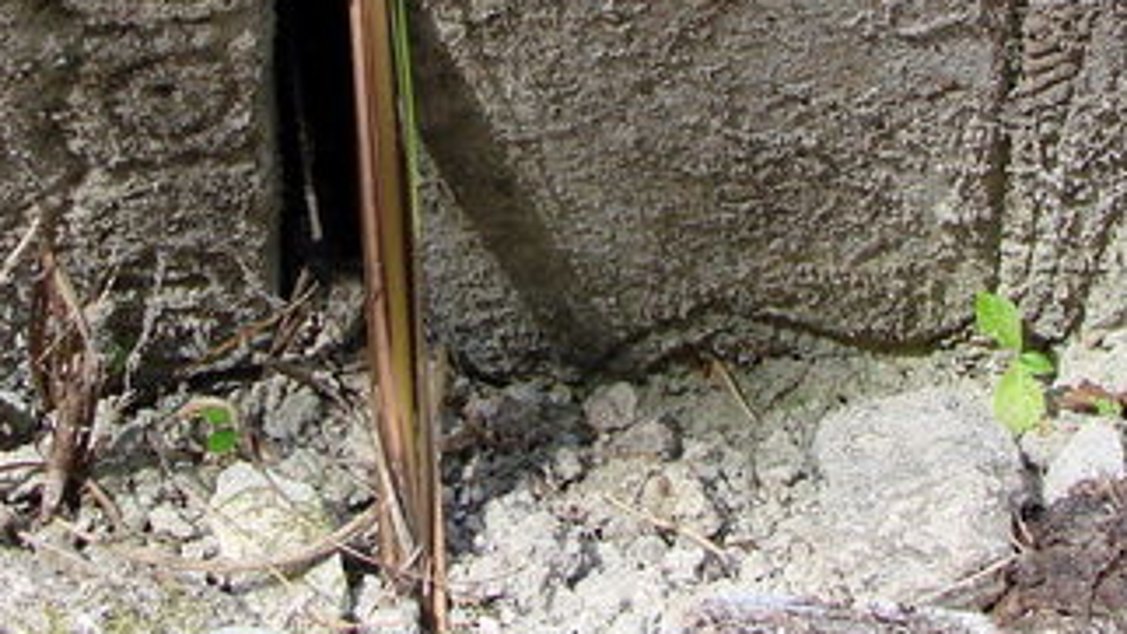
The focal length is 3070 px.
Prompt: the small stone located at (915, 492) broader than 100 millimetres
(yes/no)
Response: No

